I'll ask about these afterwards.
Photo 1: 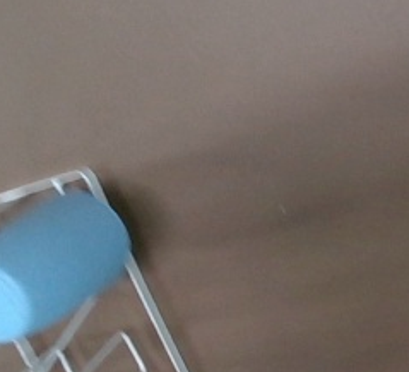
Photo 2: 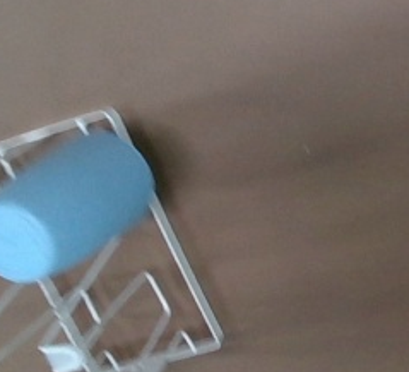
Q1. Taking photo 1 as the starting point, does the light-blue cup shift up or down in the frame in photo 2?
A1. up

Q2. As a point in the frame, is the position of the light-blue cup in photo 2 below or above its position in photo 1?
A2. above

